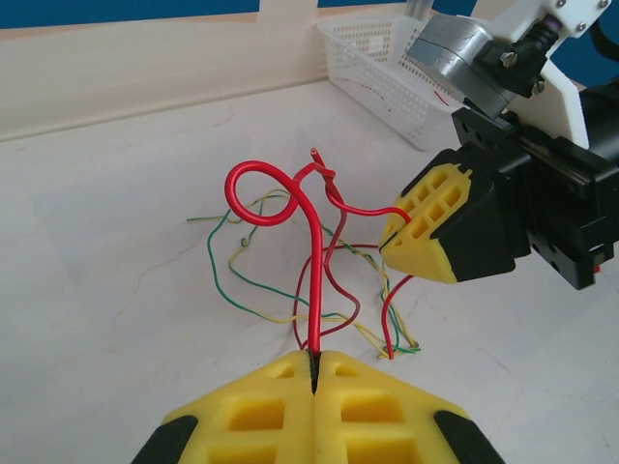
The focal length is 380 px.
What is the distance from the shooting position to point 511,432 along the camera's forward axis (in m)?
0.349

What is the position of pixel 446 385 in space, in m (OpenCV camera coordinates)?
(0.133, 0.151, 0.371)

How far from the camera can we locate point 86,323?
1.160ft

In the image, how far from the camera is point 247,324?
0.380m

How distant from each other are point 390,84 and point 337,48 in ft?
0.455

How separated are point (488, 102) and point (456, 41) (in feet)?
0.096

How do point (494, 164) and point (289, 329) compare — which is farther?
point (289, 329)

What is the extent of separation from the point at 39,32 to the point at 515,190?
22.67 inches

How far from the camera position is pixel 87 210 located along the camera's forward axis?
17.59 inches

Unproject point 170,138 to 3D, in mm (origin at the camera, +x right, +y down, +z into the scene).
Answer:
(-208, -138, 564)

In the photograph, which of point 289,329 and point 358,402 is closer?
point 358,402

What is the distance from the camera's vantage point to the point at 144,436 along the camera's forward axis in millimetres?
300

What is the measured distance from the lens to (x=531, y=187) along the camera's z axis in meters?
0.179

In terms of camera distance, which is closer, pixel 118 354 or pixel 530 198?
pixel 530 198

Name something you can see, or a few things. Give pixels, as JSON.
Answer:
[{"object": "red wire", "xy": [314, 291]}]

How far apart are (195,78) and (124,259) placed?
0.372 metres

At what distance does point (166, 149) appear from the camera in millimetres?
545

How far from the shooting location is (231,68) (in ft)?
2.197
